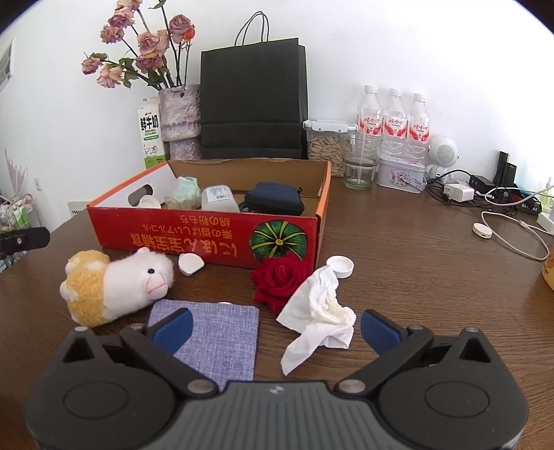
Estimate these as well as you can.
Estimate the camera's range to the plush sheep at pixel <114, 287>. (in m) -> Roughly 0.200 meters.
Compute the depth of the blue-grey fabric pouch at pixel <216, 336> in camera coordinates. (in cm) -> Roughly 19.6 centimeters.
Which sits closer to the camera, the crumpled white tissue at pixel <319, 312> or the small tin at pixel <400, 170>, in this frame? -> The crumpled white tissue.
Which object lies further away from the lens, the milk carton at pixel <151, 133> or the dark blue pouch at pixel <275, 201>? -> The milk carton.
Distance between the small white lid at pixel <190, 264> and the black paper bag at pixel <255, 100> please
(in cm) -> Roughly 43.1 centimeters.
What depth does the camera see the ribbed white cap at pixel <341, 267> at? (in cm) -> Roughly 27.7 centimeters.
